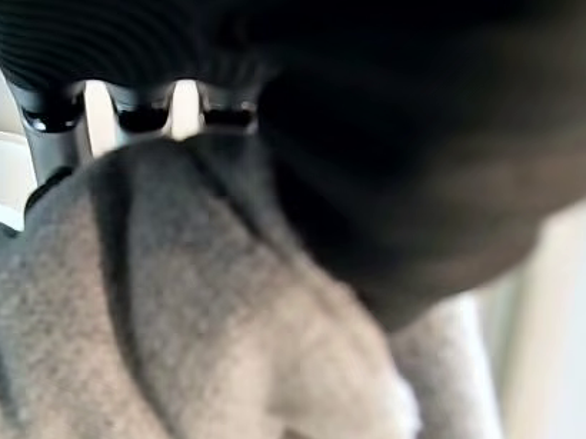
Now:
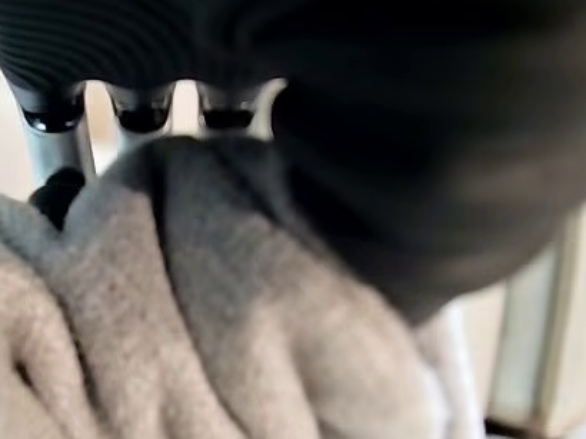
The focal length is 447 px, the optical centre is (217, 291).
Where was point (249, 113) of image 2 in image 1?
on the gripper
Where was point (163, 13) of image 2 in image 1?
on the gripper
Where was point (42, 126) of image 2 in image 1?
on the gripper
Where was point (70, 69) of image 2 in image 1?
on the gripper
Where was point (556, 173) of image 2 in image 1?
on the gripper
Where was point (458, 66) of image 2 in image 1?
on the gripper
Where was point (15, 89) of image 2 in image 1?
on the gripper
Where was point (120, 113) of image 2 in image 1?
on the gripper
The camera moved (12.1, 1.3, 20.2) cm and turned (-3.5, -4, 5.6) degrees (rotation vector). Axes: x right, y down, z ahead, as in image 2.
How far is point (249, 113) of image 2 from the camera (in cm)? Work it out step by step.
Same point in image 1: it moves with the camera, so can't triangulate
Estimated depth ≈ 11.8 cm
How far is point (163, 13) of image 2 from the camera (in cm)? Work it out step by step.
Same point in image 1: it moves with the camera, so can't triangulate
Estimated depth ≈ 6.5 cm
